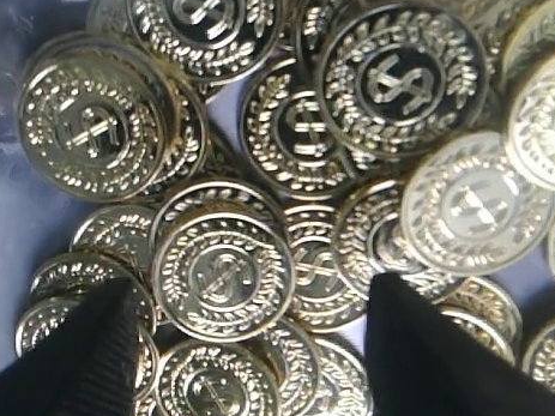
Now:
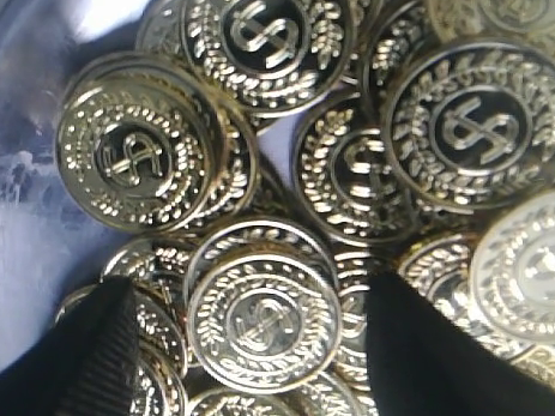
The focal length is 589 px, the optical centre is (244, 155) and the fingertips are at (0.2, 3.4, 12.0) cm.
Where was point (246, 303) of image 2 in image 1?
[206, 259]
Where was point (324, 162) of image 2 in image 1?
[268, 124]
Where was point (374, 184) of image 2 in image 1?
[314, 141]
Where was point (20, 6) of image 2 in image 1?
out of view
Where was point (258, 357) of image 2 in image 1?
[220, 309]
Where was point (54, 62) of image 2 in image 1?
[11, 46]
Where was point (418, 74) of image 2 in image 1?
[342, 37]
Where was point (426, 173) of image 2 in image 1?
[357, 126]
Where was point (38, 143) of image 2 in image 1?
[2, 123]
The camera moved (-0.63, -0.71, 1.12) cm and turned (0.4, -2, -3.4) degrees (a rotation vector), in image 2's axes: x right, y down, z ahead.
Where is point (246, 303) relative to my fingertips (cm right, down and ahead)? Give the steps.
Same point in image 1: (206, 259)
Lens distortion: small
With the camera's turn undone = (206, 259) rotated by (-0.4, 2, 3.4) degrees = (220, 261)
Parallax in y = 261 - 303 = -42 px
Pixels from centre = 261 - 155 = 106 px
Depth = (focal length * move down - pixels from centre * move ahead) / parallax = (589 * (-0.71) - 106 * 1.12) / (-42) = (-418.19 - 118.72) / (-42) = -536.91 / (-42) = 12.8 cm
Right of the camera = (x - centre x) * depth / focal length = (246 - 244) * 12.8 / 589 = 0.0 cm
Down from the camera = (y - centre y) * depth / focal length = (303 - 155) * 12.8 / 589 = 3.2 cm
From the fingertips = (right, down, depth) - fingertips = (0.0, 3.2, 12.8) - (0.2, 3.4, 12.0) = (-0.2, -0.2, 0.8) cm
Between the fingers? maybe
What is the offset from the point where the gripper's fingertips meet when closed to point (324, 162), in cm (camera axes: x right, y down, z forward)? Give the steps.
Same point in image 1: (268, 124)
Lens distortion: small
With the camera's turn undone = (268, 124) rotated by (-0.4, 2, 3.4) degrees = (290, 130)
Parallax in x = 290 - 324 = -34 px
Pixels from centre = 290 - 244 = 46 px
Depth = (focal length * move right - pixels from centre * move ahead) / parallax = (589 * (-0.63) - 46 * 1.12) / (-34) = (-371.07 - 51.52) / (-34) = -422.59 / (-34) = 12.4 cm
Right of the camera = (x - centre x) * depth / focal length = (324 - 244) * 12.4 / 589 = 1.7 cm
Down from the camera = (y - centre y) * depth / focal length = (162 - 155) * 12.4 / 589 = 0.1 cm
From the fingertips = (right, down, depth) - fingertips = (1.7, 0.1, 12.4) - (0.2, 3.4, 12.0) = (1.5, -3.3, 0.4) cm
Between the fingers? no
